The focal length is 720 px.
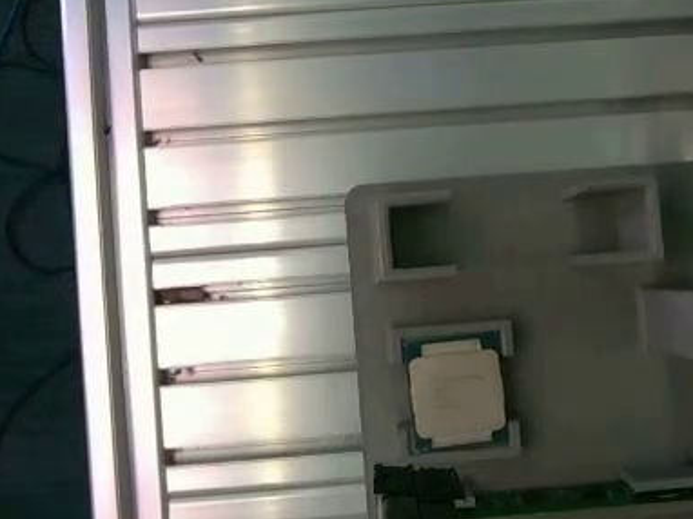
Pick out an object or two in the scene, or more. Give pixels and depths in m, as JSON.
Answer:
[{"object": "cpu", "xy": [450, 392], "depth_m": 0.338}, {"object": "tray", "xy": [594, 323], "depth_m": 0.352}, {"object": "green memory stick", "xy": [574, 492], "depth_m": 0.346}]

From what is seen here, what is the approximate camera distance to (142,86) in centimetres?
36.0

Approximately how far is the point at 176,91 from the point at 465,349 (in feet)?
0.626

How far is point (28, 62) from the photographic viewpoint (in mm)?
1168

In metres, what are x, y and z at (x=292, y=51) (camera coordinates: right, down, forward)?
(-0.027, -0.105, 0.360)

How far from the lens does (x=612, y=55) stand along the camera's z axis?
0.356m

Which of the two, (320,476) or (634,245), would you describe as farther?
(320,476)

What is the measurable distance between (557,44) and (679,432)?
0.204 metres

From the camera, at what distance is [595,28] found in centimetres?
35.8

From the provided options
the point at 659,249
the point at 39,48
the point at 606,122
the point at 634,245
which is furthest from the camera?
the point at 39,48

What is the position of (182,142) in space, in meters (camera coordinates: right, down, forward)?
(-0.083, -0.059, 0.362)

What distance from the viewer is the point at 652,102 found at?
0.358 meters

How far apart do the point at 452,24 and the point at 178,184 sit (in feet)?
0.525

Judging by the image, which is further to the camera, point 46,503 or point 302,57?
point 46,503

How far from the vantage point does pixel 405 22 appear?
14.09 inches

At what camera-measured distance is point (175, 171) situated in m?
0.360

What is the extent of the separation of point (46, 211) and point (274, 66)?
0.931 meters

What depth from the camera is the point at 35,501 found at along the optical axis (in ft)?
3.893
